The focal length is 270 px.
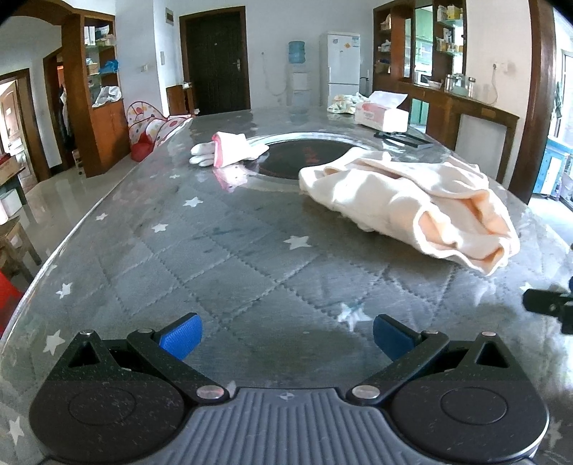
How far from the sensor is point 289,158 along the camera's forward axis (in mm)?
423

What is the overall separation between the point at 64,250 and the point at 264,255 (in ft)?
0.843

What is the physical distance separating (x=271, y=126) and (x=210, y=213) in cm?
44.1

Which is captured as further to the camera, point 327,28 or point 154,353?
point 327,28

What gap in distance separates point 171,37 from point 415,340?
14.744 feet

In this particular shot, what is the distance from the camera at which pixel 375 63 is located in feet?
11.128

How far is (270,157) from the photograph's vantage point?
0.433 m

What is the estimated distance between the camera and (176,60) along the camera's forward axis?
9.970 feet

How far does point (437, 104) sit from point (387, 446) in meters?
1.923

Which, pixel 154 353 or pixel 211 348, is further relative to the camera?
pixel 211 348

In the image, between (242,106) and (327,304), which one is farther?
(242,106)

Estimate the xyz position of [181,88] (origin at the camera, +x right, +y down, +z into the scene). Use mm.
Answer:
(-1535, -2324, 3054)

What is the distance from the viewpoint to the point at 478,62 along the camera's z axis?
142.2 cm

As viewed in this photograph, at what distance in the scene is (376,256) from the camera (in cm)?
21.8

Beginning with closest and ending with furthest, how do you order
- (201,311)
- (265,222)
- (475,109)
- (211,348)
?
(211,348) < (201,311) < (265,222) < (475,109)

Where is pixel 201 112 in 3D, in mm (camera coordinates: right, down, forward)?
(-1431, -2283, 3798)

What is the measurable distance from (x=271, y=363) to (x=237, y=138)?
1.176ft

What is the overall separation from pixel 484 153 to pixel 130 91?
4.132 metres

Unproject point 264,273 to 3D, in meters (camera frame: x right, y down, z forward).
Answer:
(-0.019, 0.017, 0.206)

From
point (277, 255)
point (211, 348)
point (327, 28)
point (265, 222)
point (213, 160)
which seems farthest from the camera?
point (327, 28)

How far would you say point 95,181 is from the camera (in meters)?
2.354

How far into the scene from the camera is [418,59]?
2.828m

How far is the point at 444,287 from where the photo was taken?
0.607 ft
